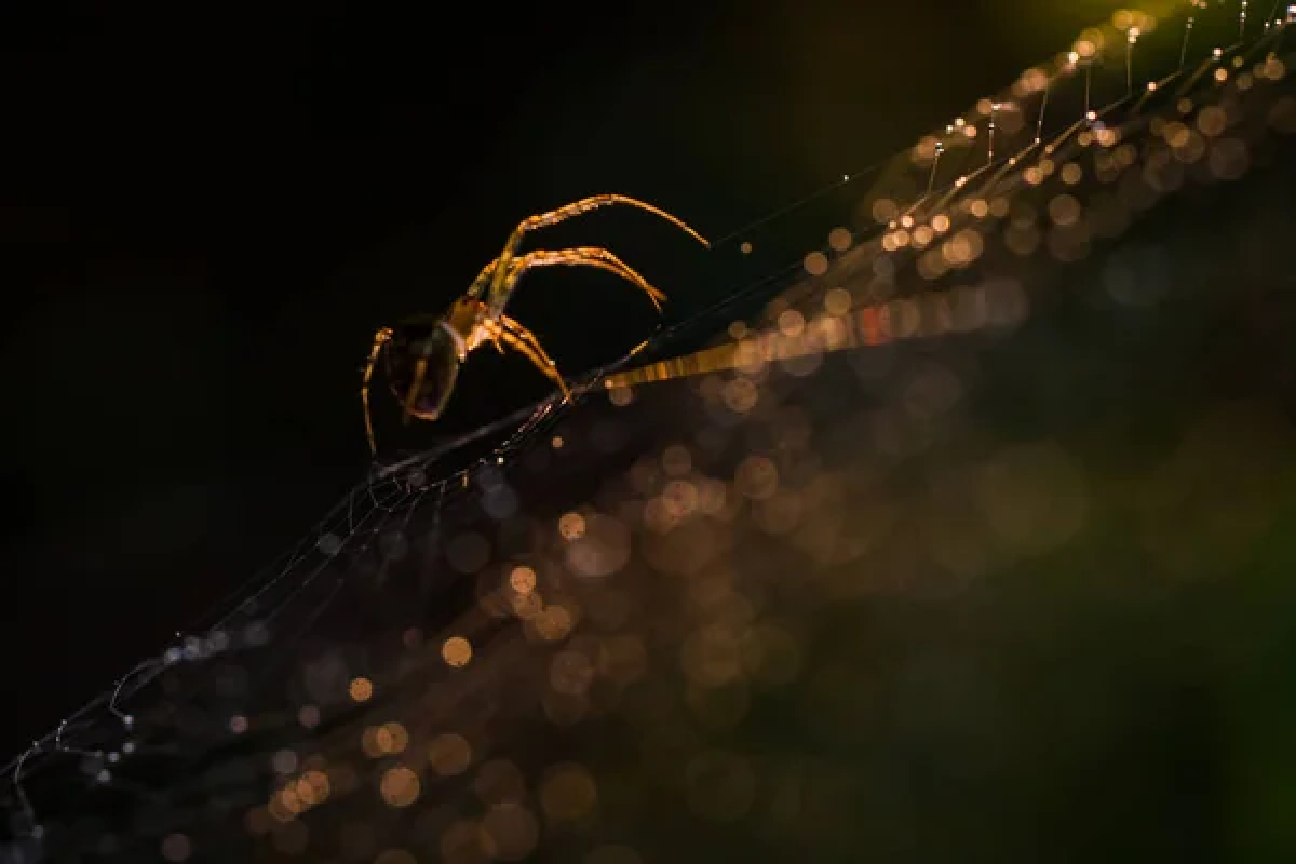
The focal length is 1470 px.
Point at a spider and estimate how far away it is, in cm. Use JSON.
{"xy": [487, 320], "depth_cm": 6.2}
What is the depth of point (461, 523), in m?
0.044
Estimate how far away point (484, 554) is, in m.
0.043
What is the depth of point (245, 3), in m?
0.083
